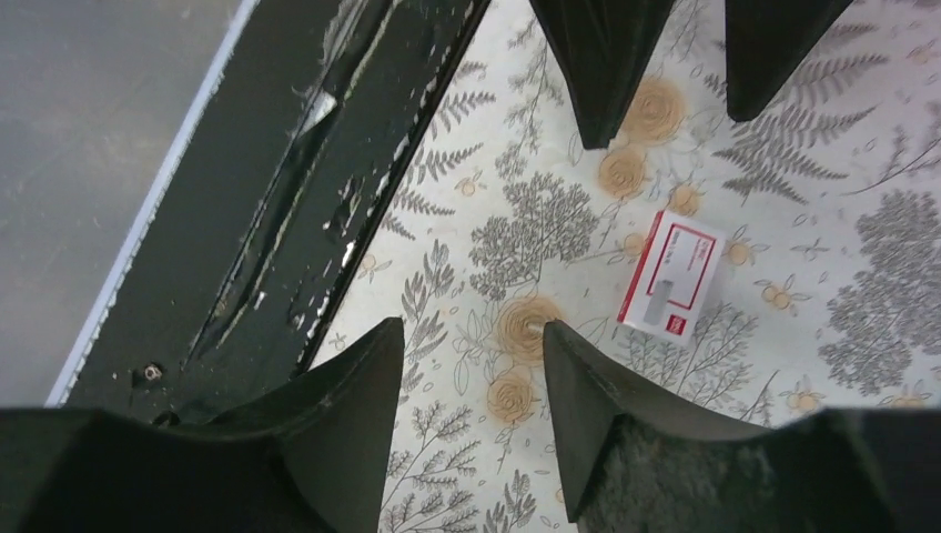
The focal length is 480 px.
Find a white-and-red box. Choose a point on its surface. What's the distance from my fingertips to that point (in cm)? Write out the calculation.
Where the fingertips would meet: at (472, 331), depth ≈ 14.9 cm
White-and-red box: at (684, 247), depth ≈ 26.7 cm
Forward = object depth - fingertip depth = 26.7 - 14.9 = 11.8 cm
Right of the fingertips ≈ 11.7 cm
Down from the fingertips ≈ -3.2 cm
Distance = sqrt(forward^2 + right^2 + down^2) = sqrt(11.8^2 + 11.7^2 + (-3.2)^2) = 16.9 cm
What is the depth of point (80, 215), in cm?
28.9
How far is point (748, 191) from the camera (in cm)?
27.8
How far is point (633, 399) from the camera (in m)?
0.084
